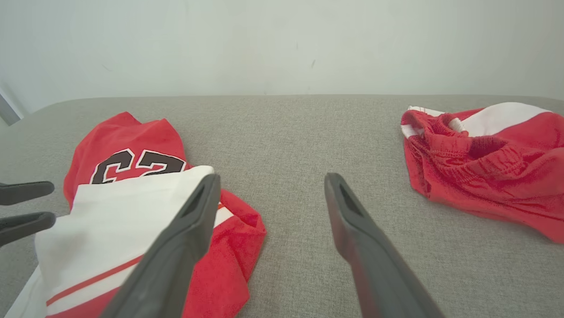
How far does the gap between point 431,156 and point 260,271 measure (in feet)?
0.58

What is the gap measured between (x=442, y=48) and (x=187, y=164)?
19.24 inches

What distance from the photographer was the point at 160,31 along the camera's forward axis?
1.904ft

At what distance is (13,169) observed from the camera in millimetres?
353

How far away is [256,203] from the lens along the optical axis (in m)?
0.25

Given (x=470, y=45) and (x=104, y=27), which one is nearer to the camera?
(x=470, y=45)

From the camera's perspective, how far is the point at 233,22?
53.0 cm

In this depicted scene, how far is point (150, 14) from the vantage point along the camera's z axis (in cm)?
55.9

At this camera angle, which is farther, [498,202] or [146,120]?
[146,120]

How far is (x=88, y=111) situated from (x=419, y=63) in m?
0.63

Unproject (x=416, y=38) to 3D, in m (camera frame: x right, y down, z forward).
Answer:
(0.247, -0.221, 0.471)

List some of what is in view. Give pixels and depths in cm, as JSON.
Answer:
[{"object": "garment", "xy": [120, 148], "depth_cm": 26.4}]

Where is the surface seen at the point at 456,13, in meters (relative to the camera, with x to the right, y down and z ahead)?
(0.297, -0.248, 0.433)

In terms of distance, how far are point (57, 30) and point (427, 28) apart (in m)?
0.87

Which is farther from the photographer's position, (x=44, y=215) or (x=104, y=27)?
(x=104, y=27)

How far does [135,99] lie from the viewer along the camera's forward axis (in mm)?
499

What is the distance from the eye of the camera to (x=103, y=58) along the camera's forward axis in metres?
0.66

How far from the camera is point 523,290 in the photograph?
172 mm
